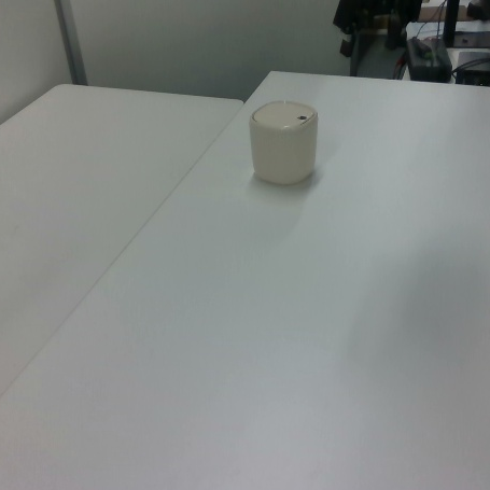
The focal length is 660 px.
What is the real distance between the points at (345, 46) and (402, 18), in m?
0.10
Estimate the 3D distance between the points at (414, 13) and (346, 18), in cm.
13.5
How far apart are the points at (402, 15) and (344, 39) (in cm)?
9.8
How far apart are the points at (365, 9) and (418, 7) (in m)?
0.10
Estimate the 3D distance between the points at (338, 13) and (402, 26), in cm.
12.2
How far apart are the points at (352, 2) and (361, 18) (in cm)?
3.8
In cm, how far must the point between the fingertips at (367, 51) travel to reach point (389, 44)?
4.4
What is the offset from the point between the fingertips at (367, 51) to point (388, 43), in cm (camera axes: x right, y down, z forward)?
3.7, -1.7, 1.7
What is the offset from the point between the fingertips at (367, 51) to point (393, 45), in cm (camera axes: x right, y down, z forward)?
4.3, -1.1, 0.8
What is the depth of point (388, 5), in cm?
99.1
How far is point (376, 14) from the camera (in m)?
0.98
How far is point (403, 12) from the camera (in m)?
1.01
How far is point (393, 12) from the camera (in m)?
1.01
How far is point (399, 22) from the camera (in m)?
1.02
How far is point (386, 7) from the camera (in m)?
0.99
